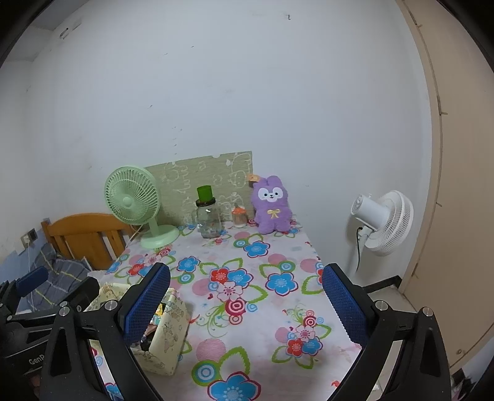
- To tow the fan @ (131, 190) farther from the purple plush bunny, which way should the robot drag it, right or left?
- left
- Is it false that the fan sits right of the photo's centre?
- yes
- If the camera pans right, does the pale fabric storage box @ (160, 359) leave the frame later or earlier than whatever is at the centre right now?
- earlier
